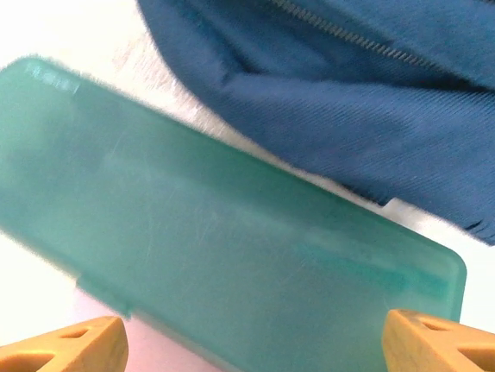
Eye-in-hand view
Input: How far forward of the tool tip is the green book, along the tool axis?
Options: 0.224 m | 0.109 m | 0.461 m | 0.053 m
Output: 0.053 m
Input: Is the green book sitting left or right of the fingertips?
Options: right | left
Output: left
